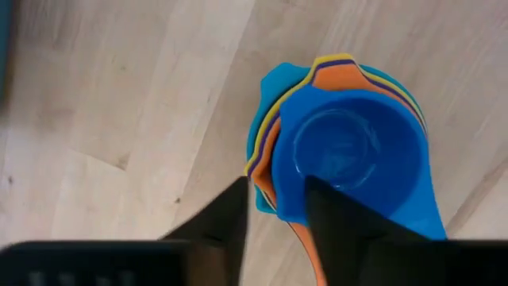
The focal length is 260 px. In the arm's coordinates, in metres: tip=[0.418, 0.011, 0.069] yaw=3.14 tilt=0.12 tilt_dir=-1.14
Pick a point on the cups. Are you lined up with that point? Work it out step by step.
Cups: at (277, 171)
Spot straight below the gripper: (279, 189)
Error right in the picture ~ -0.001 m
Error up in the picture ~ 0.009 m
Picture right, in the arm's axes = (cos(yaw), sin(yaw)) = (cos(3.14), sin(3.14)) = (-1.000, 0.002)
Picture up, in the arm's axes = (-sin(yaw), cos(yaw)) = (-0.002, -1.000)
Move = error right * picture right + error up * picture up = -0.001 * (-1.000, 0.002) + 0.009 * (-0.002, -1.000) = (0.001, -0.009) m
New position = tip + move = (0.418, 0.011) + (0.001, -0.009) = (0.419, 0.002) m
Length of the move = sqrt(0.001**2 + (-0.009)**2) = 0.009 m
Lined up (within 0.02 m)? 0.009 < 0.02, so yes
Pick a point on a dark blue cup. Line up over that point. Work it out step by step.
Dark blue cup: at (348, 151)
Spot straight below the gripper: (279, 189)
Error right in the picture ~ 0.034 m
Error up in the picture ~ 0.012 m
Picture right, in the arm's axes = (cos(yaw), sin(yaw)) = (cos(3.14), sin(3.14)) = (-1.000, 0.002)
Picture up, in the arm's axes = (-sin(yaw), cos(yaw)) = (-0.002, -1.000)
Move = error right * picture right + error up * picture up = 0.034 * (-1.000, 0.002) + 0.012 * (-0.002, -1.000) = (-0.034, -0.012) m
New position = tip + move = (0.418, 0.011) + (-0.034, -0.012) = (0.384, -0.001) m
Length of the move = sqrt((-0.034)**2 + (-0.012)**2) = 0.036 m
Already lined up (within 0.02 m)? 0.036 >= 0.02, so no
